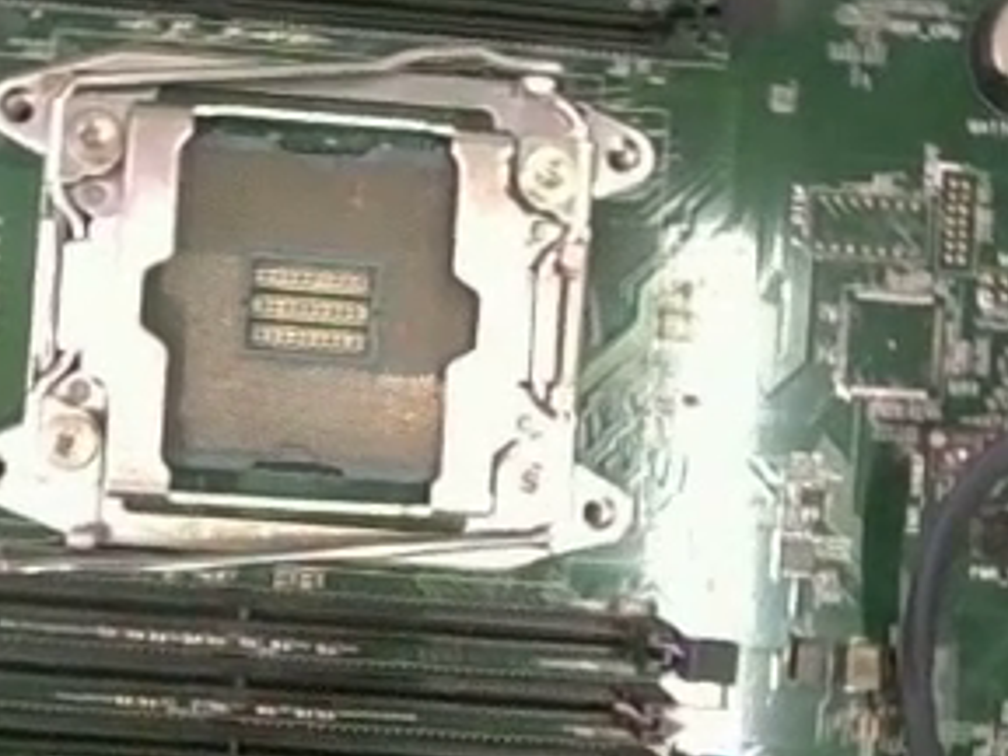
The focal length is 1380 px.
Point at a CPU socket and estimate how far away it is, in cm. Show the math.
Position in the image: (313, 271)
Endpoints: (37, 286), (582, 319)
Apparent span = √((582 - 37)² + (319 - 286)²) = 546 px
Real span ≈ 8.4 cm
Distance = focal length × real span / apparent span = 1380 × 8.4 / 546 = 21.2 cm
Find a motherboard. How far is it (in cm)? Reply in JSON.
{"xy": [173, 313], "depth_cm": 21.2}
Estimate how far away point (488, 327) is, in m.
0.212
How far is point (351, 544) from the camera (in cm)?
21.4
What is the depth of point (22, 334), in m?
0.214
